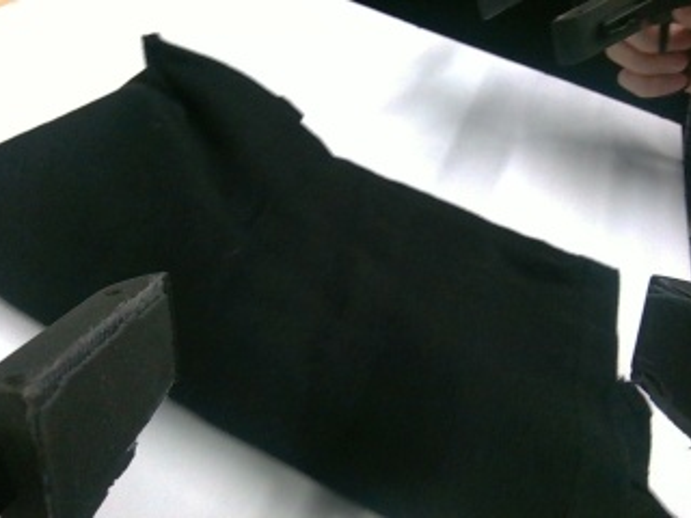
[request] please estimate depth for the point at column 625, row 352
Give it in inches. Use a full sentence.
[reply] Seen from the camera, the point at column 625, row 352 lies at a depth of 9.2 inches.
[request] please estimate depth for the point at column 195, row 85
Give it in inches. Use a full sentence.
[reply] The depth of the point at column 195, row 85 is 10.5 inches.
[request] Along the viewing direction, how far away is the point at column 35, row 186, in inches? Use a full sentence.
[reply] The distance between the lens and the point at column 35, row 186 is 9.1 inches.
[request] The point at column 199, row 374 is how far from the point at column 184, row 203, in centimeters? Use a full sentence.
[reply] The distance of the point at column 184, row 203 from the point at column 199, row 374 is about 9.1 centimeters.
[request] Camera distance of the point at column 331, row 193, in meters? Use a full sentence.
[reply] Relative to the camera, the point at column 331, row 193 sits at a depth of 0.271 meters.
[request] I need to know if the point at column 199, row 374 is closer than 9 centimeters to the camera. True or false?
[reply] False
